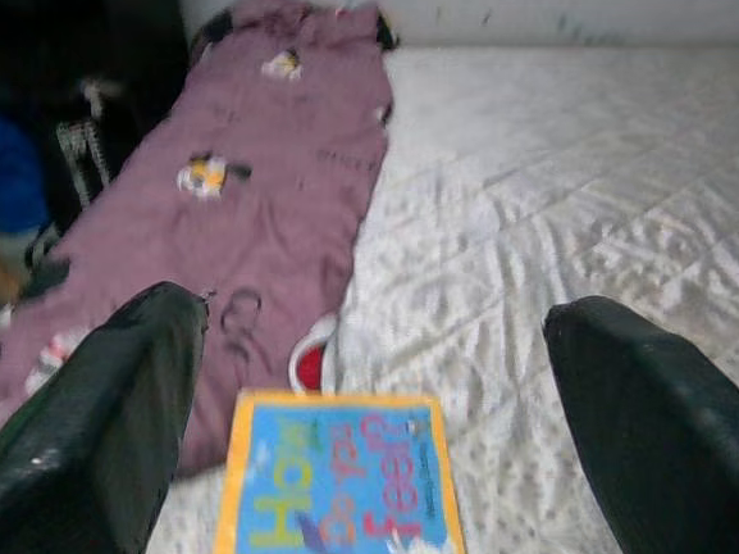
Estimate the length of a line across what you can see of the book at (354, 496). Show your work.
True size ≈ 18.7 cm
Edges: (222, 492), (456, 500)
Size in the image = √((456 - 222)² + (500 - 492)²) = 234 px
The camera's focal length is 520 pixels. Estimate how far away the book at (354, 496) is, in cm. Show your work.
Depth = focal length × true size / size in the image = 520 × 18.7 / 234 = 41.6 cm
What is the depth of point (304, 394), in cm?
48.3
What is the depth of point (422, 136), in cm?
92.9
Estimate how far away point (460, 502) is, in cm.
42.1
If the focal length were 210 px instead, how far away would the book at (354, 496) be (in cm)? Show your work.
Depth = focal length × true size / size in the image = 210 × 18.7 / 234 = 16.8 cm
